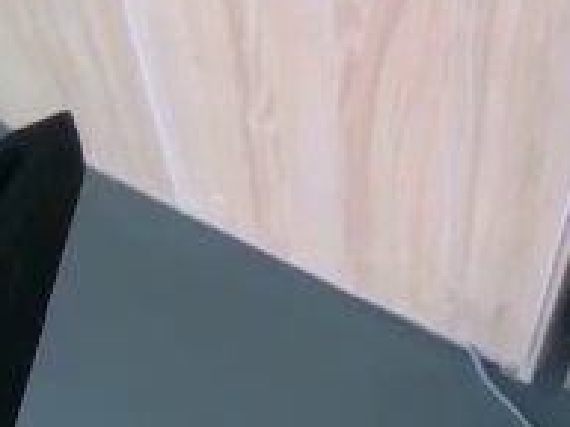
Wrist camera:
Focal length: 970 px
Is the spot at [515, 191] nearer to the point the photo was taken from than the spot at [244, 194]?
yes

Please identify which of the spot at [161, 262] and the spot at [63, 75] is nearest the camera.
the spot at [63, 75]

Estimate the camera's range to the spot at [369, 303].
about 123 centimetres

How far is the spot at [10, 25] from me, looking through this camera?
about 108 centimetres

What distance is the spot at [523, 25] from the camera at?
about 68 centimetres

how far is it the spot at [161, 262] to the spot at [244, 194]
about 26 centimetres

